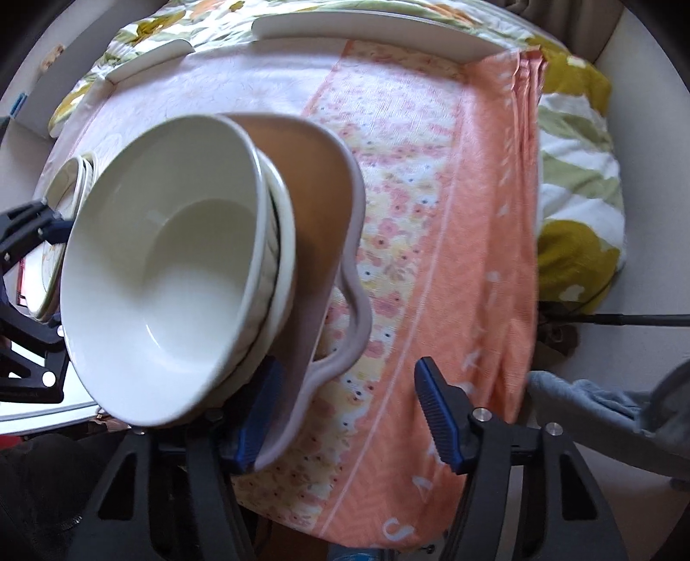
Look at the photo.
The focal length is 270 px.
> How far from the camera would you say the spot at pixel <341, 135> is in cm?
I'd estimate 14.9 cm.
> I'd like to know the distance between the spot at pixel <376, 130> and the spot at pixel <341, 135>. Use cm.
Best guess: 2.3 cm.
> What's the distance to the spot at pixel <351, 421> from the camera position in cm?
The depth is 12.9 cm.
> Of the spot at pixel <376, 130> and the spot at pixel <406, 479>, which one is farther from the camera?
The spot at pixel <376, 130> lies farther out.
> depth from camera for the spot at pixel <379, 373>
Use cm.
The camera is 13.1 cm from the spot at pixel <379, 373>.
